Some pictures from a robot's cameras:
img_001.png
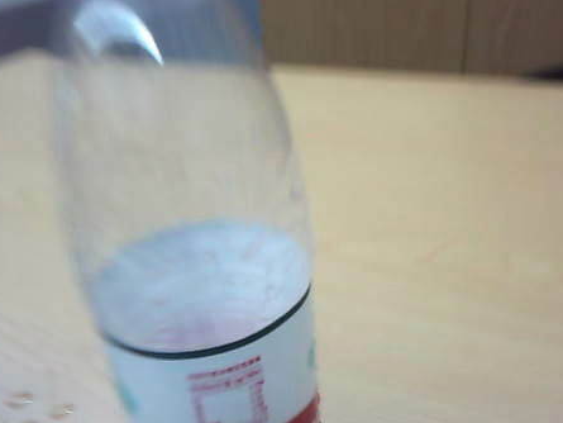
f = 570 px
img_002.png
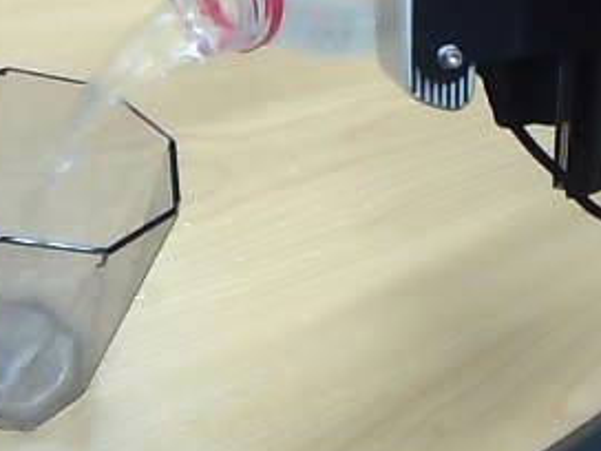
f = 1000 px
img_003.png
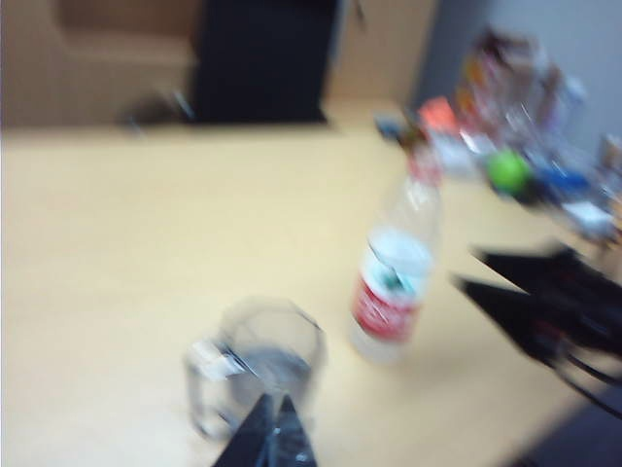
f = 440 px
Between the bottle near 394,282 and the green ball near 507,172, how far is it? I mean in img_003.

~66.0 cm

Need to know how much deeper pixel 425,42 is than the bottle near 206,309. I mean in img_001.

~116.4 cm

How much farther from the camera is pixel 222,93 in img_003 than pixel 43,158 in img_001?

86.0 cm

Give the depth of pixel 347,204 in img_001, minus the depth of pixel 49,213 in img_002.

12.0 cm

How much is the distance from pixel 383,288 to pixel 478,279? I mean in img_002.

~5.8 cm

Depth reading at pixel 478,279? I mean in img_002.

~49.6 cm

